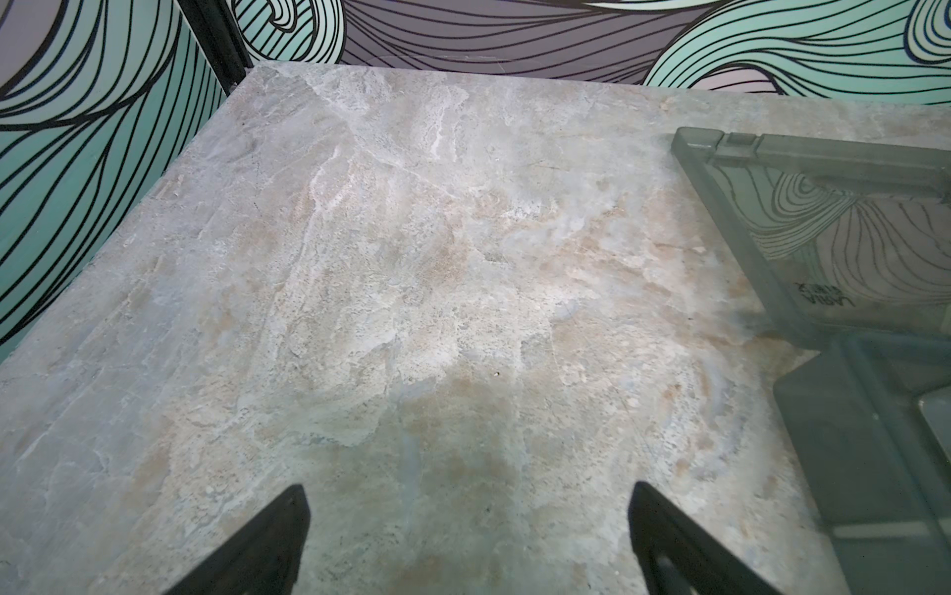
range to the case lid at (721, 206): 23.2 cm
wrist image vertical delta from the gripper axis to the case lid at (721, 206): 4.1 cm up
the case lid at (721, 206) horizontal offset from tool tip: 18.0 cm right
